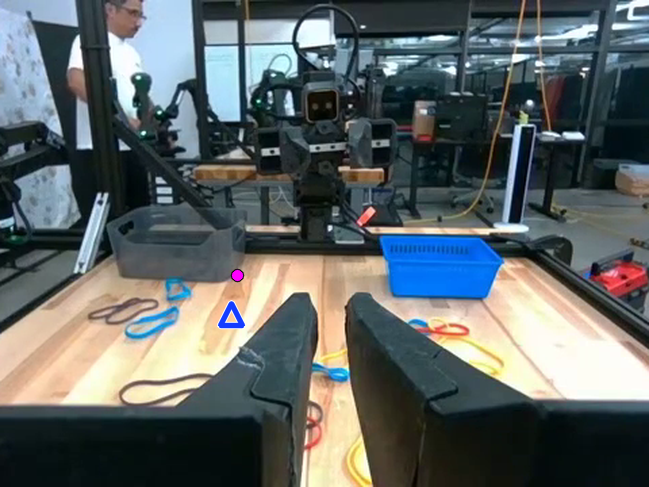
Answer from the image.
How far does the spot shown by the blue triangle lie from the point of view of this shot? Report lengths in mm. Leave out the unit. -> 548
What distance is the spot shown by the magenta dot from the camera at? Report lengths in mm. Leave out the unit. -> 676
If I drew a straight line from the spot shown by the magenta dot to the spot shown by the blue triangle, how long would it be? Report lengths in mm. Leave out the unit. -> 135
